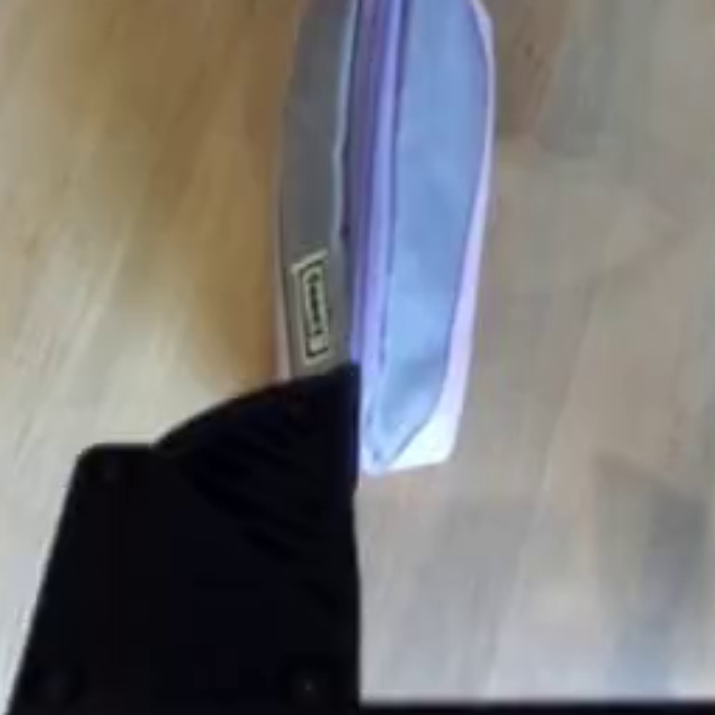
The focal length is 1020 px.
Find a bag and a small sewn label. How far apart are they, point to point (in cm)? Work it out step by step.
Bag: at (388, 105), depth ≈ 35.1 cm
Small sewn label: at (312, 267), depth ≈ 37.3 cm
Difference across the image ≈ 6.0 cm
Depth difference = 37.3 − 35.1 = 2.2 cm
Total distance = √(difference across the image² + depth difference²) = √(6.0² + 2.2²) = 6.4 cm
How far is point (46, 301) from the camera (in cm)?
43.6
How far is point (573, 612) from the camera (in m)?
0.408
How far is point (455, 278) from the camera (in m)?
0.383
